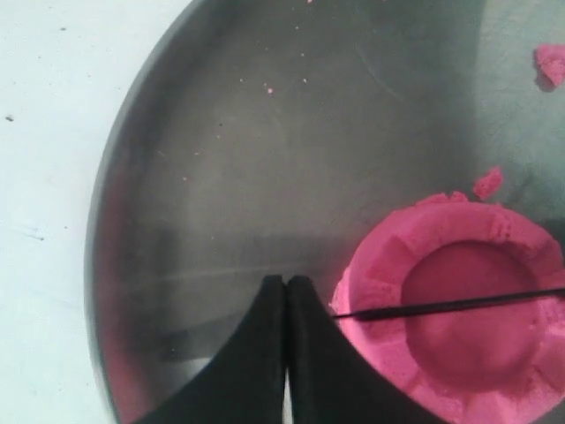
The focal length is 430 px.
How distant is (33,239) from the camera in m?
0.159

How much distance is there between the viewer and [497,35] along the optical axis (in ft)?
0.534

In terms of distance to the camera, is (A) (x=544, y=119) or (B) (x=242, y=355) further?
(A) (x=544, y=119)

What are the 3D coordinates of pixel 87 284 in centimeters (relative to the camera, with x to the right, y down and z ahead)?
(-6.9, 3.3, 15.6)

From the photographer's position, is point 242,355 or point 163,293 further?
point 163,293

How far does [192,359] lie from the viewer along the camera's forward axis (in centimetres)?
14.9

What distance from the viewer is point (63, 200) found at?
161 mm

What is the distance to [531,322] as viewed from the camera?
0.125 meters

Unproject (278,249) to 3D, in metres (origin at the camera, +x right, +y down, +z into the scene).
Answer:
(-0.001, 0.020, 0.154)

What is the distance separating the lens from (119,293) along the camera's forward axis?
0.473ft

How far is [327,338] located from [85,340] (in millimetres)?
107

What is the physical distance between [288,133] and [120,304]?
0.082 metres

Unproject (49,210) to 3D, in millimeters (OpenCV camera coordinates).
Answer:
(-85, 6, 161)

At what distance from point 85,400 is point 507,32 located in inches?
7.89

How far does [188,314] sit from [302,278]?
0.186 feet

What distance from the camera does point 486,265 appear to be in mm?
127

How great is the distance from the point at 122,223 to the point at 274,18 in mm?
91

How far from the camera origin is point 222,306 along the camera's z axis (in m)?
0.152

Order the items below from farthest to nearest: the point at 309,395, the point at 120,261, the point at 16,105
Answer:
the point at 16,105
the point at 120,261
the point at 309,395

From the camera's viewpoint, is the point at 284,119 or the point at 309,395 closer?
the point at 309,395

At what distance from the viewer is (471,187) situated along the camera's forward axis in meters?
0.156

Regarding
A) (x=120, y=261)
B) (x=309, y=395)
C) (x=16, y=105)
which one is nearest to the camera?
(x=309, y=395)

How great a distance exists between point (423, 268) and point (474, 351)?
0.027m
